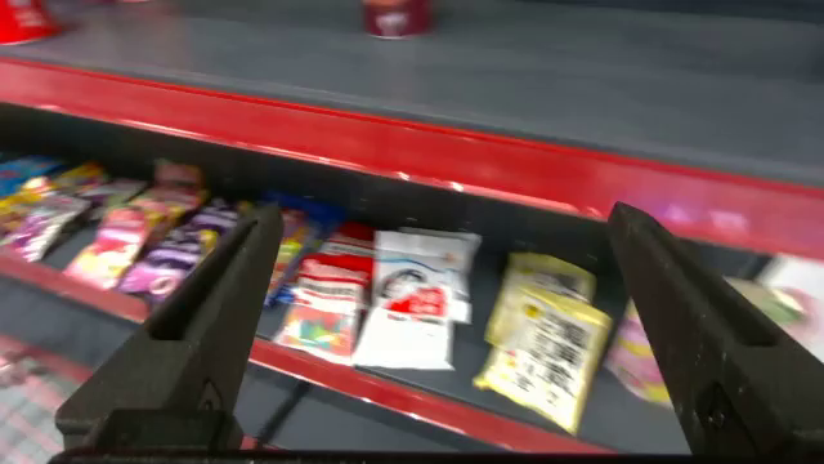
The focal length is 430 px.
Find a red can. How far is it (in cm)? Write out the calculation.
Position in the image: (395, 18)
Edge pixels: (365, 19), (430, 19)
Size in the image = 430 - 365 = 65 px
Real size ≈ 6.2 cm
Depth = focal length · real size / size in the image = 430 · 6.2 / 65 = 41.0 cm
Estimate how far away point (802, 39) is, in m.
0.393
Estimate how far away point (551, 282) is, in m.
0.695
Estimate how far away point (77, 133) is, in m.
0.957
